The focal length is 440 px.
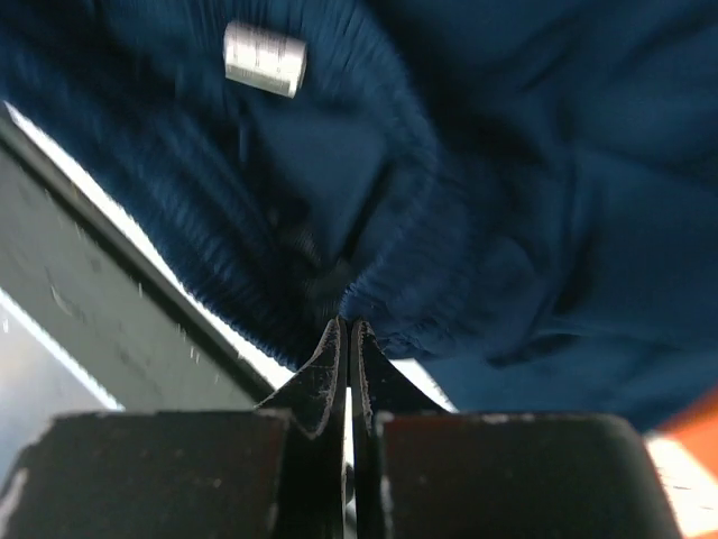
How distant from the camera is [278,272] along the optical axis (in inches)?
8.63

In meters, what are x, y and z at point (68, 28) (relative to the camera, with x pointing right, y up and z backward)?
(-0.143, 0.120, -0.216)

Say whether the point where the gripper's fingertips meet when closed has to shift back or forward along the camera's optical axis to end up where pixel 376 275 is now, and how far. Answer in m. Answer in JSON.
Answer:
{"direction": "forward", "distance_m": 0.023}

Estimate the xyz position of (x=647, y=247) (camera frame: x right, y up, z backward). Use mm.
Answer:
(117, 9, -175)

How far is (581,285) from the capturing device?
0.187 meters

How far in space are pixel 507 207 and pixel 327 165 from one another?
3.37 inches

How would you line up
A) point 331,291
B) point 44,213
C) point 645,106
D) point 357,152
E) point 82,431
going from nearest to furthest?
point 82,431 → point 645,106 → point 357,152 → point 331,291 → point 44,213

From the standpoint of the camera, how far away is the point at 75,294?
1.081 ft

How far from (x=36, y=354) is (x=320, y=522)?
0.418 metres

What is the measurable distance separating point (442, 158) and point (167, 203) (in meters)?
0.127

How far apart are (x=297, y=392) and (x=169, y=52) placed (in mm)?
199

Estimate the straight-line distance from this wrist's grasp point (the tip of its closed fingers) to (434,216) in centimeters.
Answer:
5.8

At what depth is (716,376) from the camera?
0.187m

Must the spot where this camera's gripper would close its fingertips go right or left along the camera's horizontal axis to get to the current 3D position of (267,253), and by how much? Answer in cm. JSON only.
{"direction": "left", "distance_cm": 4.2}

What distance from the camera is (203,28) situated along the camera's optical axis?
19.8cm

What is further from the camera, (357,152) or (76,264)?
(76,264)

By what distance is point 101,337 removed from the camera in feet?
1.106

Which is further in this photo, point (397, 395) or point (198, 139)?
point (198, 139)

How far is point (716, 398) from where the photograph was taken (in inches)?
7.52

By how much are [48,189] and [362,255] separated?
241mm

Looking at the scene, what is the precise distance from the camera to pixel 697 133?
0.507 ft

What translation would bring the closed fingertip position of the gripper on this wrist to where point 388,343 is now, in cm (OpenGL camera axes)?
(1.6, -1.1, -4.2)

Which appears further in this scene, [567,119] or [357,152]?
[357,152]

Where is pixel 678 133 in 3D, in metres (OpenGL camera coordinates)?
(0.116, 0.050, -0.157)

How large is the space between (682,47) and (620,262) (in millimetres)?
79

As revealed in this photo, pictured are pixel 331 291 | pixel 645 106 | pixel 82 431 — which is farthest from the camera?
pixel 331 291

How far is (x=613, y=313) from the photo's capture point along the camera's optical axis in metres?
0.184
